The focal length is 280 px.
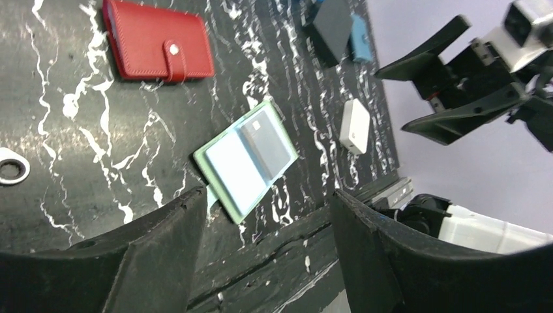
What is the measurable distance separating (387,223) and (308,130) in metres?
0.41

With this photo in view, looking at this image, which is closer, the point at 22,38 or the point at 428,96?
the point at 22,38

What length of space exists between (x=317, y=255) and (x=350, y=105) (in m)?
0.31

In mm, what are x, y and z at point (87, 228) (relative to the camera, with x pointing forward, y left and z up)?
(238, 157, -59)

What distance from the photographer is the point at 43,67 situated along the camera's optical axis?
23.0 centimetres

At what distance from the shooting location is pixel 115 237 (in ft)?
0.26

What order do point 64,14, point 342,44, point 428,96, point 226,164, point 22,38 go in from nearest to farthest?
point 22,38
point 64,14
point 226,164
point 428,96
point 342,44

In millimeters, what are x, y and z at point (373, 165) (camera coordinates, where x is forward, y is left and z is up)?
(665, -241, -16)

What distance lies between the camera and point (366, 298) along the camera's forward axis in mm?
93

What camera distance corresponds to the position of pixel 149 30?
0.28m

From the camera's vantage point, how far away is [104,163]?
0.25 metres

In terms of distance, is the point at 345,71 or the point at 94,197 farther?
the point at 345,71

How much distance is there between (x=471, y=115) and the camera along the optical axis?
325 millimetres

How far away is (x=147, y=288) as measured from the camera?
80 millimetres

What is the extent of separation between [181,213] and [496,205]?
82.7cm

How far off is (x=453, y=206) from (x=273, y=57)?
1.324ft

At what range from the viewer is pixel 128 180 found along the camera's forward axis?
26.7 cm
